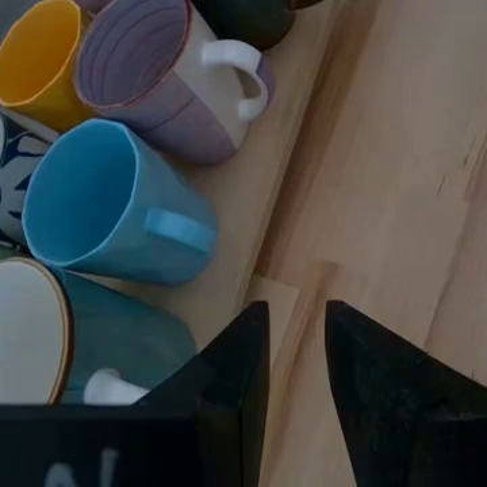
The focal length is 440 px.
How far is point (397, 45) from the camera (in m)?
0.35
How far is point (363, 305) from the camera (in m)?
0.30
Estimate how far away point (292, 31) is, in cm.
33.8
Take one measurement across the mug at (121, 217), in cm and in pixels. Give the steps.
Real span ≈ 7.9 cm
Endpoints: (112, 277), (135, 134)
Span in pixels = √((135 - 112)² + (277 - 134)²) = 145 px
